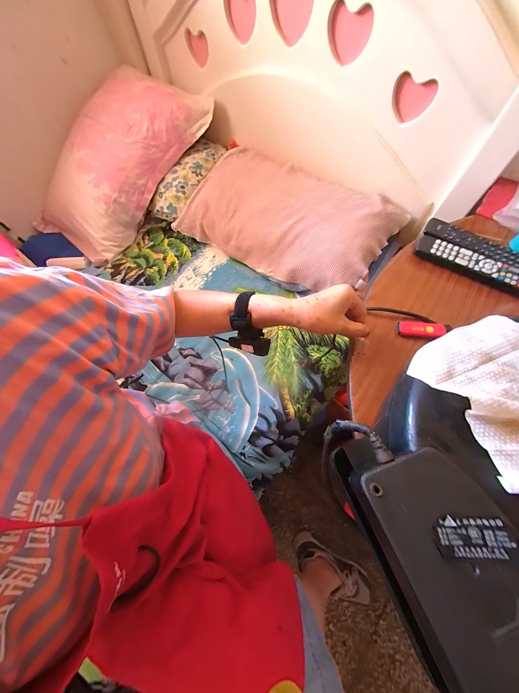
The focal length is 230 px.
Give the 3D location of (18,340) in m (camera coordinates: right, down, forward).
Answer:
(-0.186, -0.005, 0.179)

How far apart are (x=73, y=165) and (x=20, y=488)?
0.982 meters

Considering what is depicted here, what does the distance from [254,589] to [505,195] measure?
934 mm

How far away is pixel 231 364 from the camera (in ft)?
2.272

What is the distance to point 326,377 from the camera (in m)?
0.659

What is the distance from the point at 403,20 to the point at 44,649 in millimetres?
1084

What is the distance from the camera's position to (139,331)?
0.285 metres

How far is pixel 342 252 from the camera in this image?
2.079ft

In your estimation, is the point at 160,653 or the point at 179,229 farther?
the point at 179,229

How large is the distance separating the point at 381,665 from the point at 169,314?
4.179 ft

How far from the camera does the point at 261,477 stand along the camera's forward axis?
0.611 metres

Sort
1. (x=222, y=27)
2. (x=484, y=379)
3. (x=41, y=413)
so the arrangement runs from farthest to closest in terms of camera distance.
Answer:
(x=222, y=27)
(x=484, y=379)
(x=41, y=413)

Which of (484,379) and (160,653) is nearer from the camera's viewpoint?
(484,379)

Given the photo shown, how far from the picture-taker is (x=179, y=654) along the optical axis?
325 mm

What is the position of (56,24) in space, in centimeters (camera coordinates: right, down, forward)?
(-54.9, -86.8, 62.9)

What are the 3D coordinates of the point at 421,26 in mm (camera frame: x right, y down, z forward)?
(332, -656, 477)

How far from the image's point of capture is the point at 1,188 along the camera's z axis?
31.68 inches

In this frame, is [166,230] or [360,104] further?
[166,230]

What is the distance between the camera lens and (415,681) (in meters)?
0.738

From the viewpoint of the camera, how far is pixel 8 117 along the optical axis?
2.404 feet

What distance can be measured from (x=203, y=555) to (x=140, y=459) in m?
0.267

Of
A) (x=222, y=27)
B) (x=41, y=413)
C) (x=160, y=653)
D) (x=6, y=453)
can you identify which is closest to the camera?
(x=6, y=453)

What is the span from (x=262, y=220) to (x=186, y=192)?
0.306m
